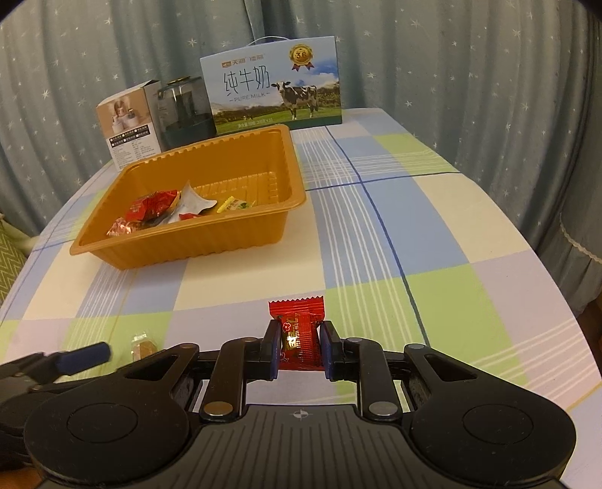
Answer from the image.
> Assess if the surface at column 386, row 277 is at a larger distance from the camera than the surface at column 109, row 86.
no
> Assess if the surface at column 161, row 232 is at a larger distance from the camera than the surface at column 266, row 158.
no
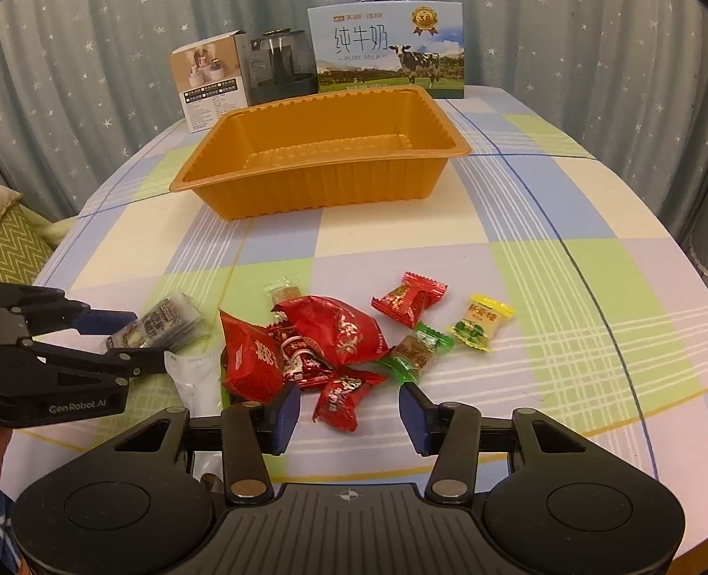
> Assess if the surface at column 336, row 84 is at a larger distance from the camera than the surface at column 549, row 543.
yes
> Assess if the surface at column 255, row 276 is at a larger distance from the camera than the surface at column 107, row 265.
no
